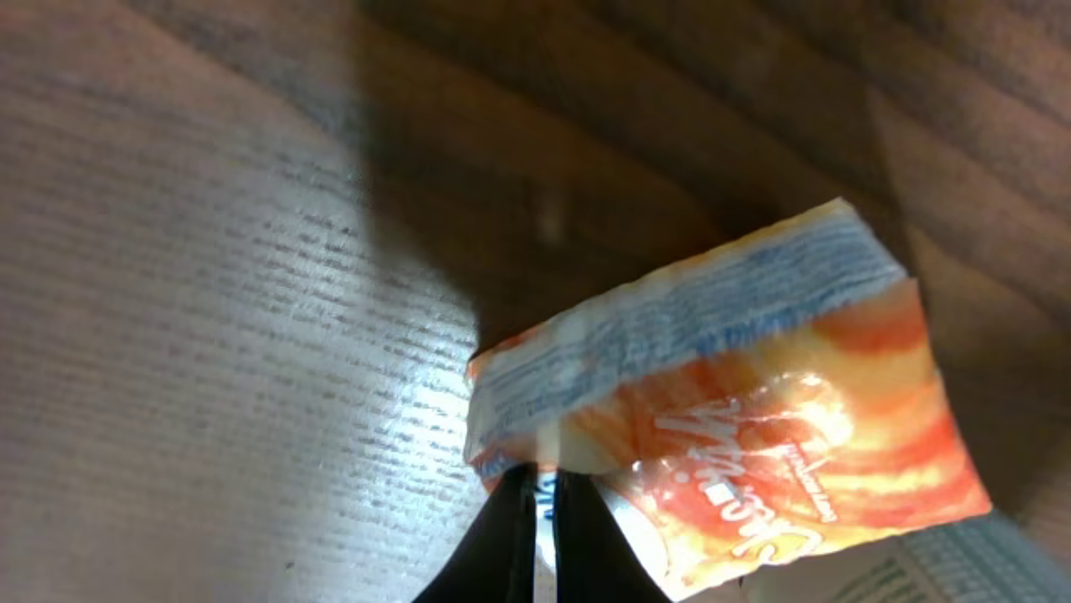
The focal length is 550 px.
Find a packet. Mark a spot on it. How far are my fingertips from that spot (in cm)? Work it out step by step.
Where the fingertips would meet: pixel (533, 494), depth ~ 9.5 cm
Packet: pixel (730, 387), depth ~ 7.8 cm
Forward = object depth - fingertip depth = 7.8 - 9.5 = -1.7 cm
Right of the fingertips ~ 2.8 cm
Down from the fingertips ~ -2.1 cm
Straight-line distance = sqrt(forward**2 + right**2 + down**2) = sqrt((-1.7)**2 + 2.8**2 + (-2.1)**2) = 3.9 cm
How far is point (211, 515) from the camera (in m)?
0.120
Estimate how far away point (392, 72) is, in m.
0.086
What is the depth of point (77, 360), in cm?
10.2
